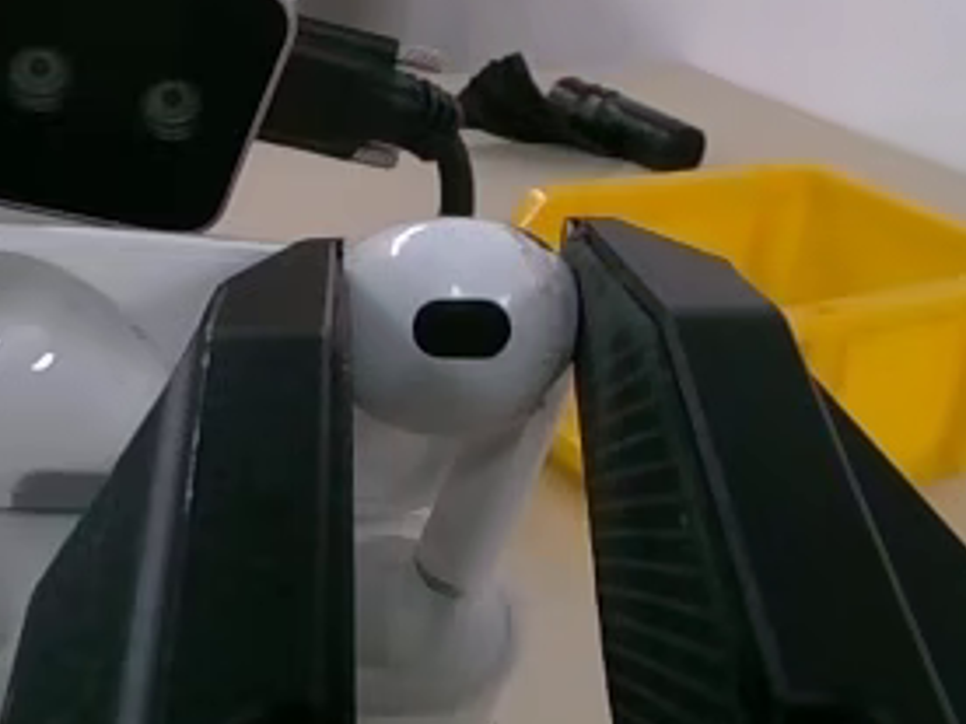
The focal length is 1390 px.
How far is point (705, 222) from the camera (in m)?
0.534
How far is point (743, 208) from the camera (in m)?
0.544
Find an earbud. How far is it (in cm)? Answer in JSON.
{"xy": [463, 309], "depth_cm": 9.4}
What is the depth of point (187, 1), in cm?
17.4
